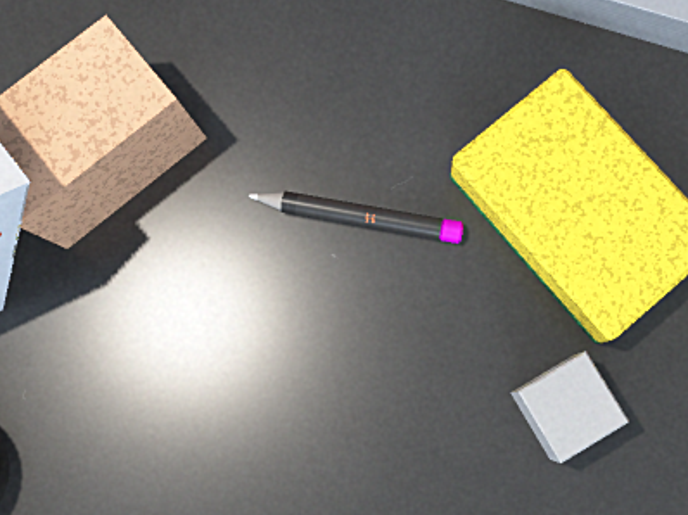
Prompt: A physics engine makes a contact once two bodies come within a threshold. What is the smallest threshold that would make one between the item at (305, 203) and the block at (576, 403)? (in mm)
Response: 62

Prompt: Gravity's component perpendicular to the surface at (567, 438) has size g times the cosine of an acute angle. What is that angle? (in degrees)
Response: 0

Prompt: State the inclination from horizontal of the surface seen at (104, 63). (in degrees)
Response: 0

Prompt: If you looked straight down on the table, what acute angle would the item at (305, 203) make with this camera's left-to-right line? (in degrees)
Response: 11

